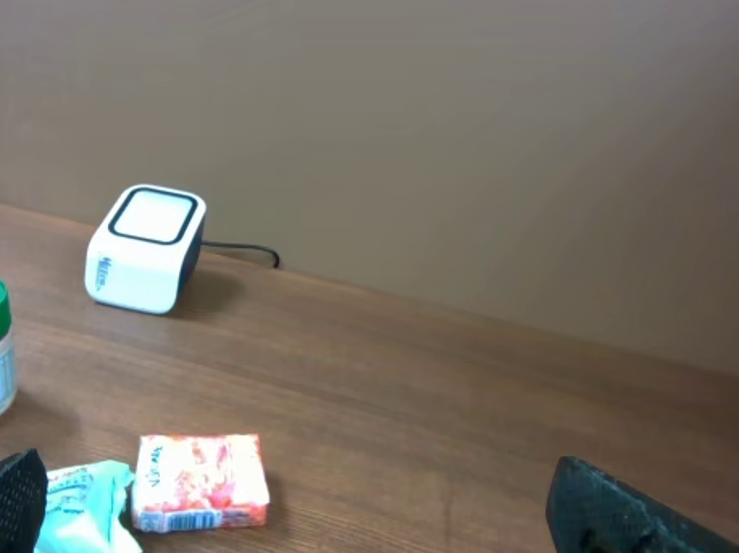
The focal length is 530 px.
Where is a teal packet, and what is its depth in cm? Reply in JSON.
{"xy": [84, 542], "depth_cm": 23.7}
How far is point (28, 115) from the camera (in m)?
0.628
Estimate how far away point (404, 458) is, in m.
0.376
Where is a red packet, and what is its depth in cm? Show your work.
Pixel: (199, 486)
Edge pixels: (134, 484), (264, 482)
Size in the image = √((264 - 134)² + (484 - 482)²) = 130 px
Actual size ≈ 7.1 cm
Distance from the camera = focal length · actual size / size in the image = 530 · 7.1 / 130 = 28.9 cm
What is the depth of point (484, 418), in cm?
43.8
